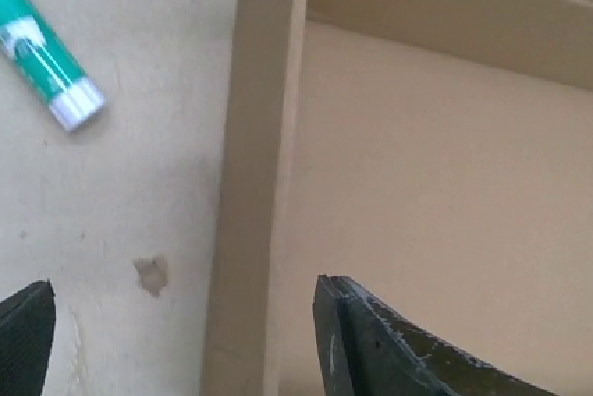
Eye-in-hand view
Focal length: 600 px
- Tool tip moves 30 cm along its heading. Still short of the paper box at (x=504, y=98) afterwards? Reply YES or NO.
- NO
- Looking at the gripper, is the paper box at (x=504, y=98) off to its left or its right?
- right
